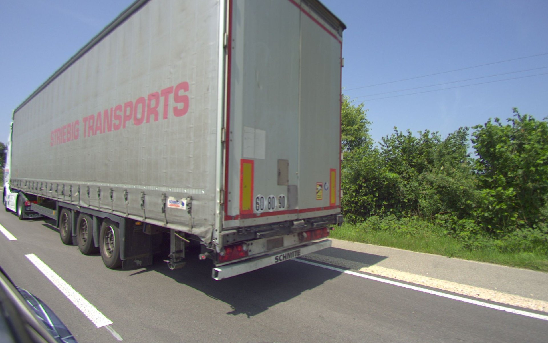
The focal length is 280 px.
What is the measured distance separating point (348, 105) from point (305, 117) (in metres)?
0.35

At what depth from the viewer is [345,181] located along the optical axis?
1.91 metres

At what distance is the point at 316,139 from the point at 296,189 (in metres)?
0.39

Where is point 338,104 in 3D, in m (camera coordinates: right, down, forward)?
(0.47, -0.44, 1.97)

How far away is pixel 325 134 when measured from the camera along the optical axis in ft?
6.63

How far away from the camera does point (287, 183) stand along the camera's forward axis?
2.20m

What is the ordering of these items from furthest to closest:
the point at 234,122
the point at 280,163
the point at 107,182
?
1. the point at 107,182
2. the point at 234,122
3. the point at 280,163

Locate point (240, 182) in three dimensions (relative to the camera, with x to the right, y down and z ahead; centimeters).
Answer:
(-25, 10, 244)

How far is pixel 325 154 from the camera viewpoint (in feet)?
6.57

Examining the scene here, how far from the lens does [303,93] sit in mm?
2146

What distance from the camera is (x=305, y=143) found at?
2134mm

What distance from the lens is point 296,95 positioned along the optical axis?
7.30ft

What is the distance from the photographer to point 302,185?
2.14 metres

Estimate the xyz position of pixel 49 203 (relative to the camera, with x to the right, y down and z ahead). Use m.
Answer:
(-6.43, 0.95, 8.33)

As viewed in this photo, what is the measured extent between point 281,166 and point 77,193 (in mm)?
4959

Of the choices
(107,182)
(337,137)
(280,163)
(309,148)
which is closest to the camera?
(337,137)

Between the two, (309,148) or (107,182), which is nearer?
(309,148)

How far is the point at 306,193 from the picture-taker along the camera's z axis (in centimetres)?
206

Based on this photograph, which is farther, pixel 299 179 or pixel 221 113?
pixel 221 113

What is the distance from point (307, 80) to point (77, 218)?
981 centimetres

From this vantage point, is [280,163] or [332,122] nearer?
[332,122]

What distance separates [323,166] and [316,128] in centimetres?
27

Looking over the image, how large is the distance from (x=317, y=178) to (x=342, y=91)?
610 mm
